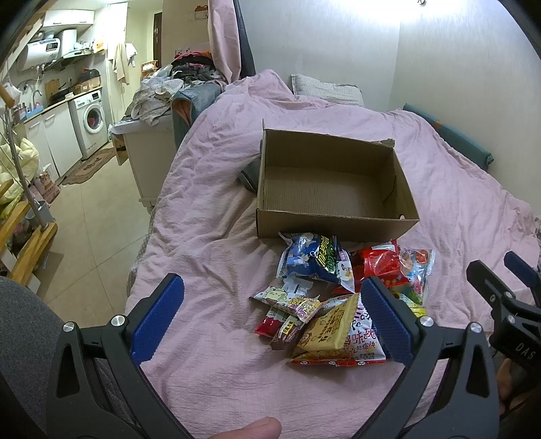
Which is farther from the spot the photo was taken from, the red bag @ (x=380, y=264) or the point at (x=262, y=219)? The more distant is the point at (x=262, y=219).
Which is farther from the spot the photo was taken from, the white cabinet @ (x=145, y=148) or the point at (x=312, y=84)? The more distant is the point at (x=312, y=84).
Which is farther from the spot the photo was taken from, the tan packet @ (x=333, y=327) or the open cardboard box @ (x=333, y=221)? The more distant is the open cardboard box.
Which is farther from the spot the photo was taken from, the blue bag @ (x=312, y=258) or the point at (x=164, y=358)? The more distant is the blue bag @ (x=312, y=258).
